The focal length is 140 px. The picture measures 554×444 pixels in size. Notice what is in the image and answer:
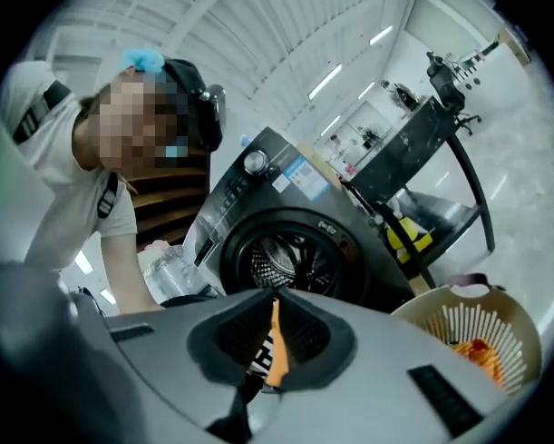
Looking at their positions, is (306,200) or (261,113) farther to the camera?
(261,113)

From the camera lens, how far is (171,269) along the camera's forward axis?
2.582 feet

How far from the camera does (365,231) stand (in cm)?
32.2

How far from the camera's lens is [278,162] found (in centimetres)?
34.4

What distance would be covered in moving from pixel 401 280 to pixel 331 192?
1.170 feet

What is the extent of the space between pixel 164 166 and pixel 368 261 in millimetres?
2004

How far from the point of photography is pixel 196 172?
1655 millimetres

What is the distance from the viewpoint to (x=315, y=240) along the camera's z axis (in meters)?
0.365

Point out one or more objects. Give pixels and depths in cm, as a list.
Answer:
- dark front-loading washing machine [285,251]: 87.7 cm

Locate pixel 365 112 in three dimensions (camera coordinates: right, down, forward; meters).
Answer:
(3.234, -4.011, 3.643)

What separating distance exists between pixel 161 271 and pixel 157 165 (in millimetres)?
1227

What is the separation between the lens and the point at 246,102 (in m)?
1.860

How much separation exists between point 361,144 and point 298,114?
8.411 feet

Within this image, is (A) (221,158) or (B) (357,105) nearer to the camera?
(A) (221,158)

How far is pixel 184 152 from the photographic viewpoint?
140.6 cm

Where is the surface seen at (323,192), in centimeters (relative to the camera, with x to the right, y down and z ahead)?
(11.6, -7.5, 32.8)

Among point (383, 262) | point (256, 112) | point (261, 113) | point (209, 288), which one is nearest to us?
point (383, 262)

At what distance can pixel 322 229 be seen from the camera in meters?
0.352
